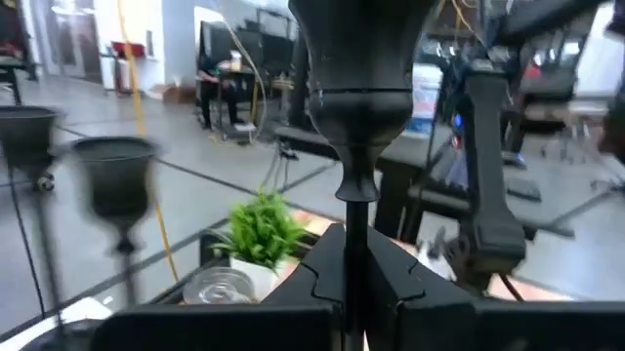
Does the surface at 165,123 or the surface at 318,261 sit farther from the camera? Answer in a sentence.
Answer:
Between the surface at 165,123 and the surface at 318,261, the one lying at greater depth is the surface at 165,123.
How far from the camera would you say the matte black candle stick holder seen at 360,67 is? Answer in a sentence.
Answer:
The camera sees the matte black candle stick holder seen at 360,67 at a depth of 0.07 metres.
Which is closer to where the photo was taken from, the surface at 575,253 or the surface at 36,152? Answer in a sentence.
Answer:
Between the surface at 575,253 and the surface at 36,152, the lens is nearest to the surface at 36,152.
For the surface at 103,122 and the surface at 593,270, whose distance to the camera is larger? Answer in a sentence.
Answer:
Out of the surface at 103,122 and the surface at 593,270, the one further from the camera is the surface at 103,122.
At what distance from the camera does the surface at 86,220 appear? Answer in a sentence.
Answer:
In this image, the depth of the surface at 86,220 is roughly 2.16 metres.
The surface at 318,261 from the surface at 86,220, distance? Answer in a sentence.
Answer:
The distance from the surface at 318,261 to the surface at 86,220 is 2.63 metres.
